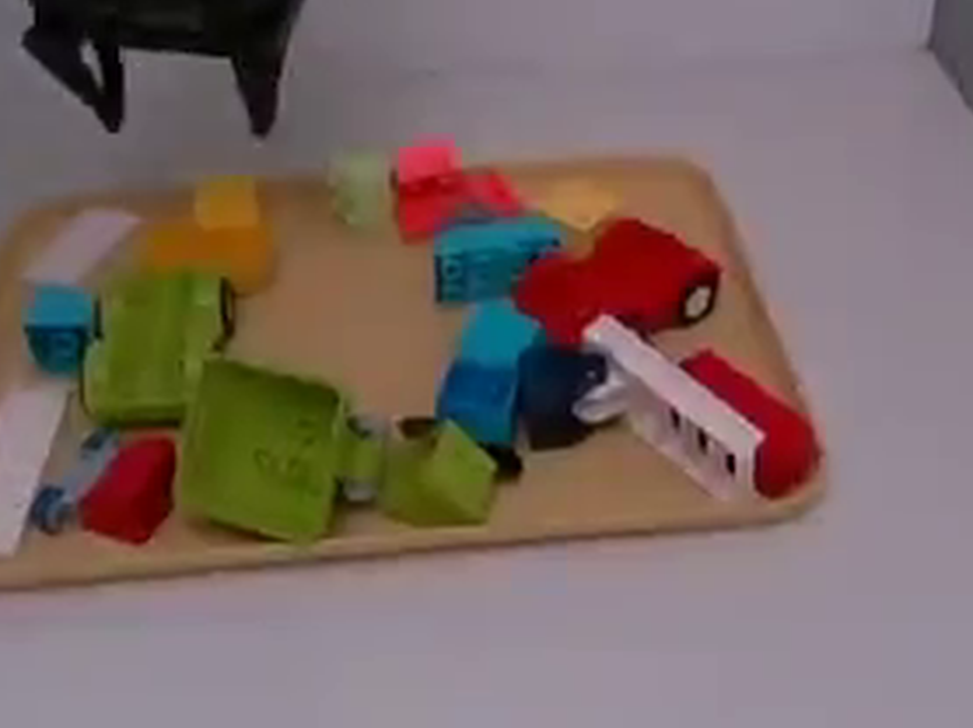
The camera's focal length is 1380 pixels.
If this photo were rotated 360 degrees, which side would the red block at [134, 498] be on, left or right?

Left.

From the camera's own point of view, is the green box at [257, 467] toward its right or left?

Left.

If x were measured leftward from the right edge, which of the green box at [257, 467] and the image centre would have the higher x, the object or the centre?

The object.

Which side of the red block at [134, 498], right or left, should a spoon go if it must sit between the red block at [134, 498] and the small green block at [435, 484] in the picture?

Right.

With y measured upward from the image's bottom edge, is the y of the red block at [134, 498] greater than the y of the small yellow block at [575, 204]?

No.

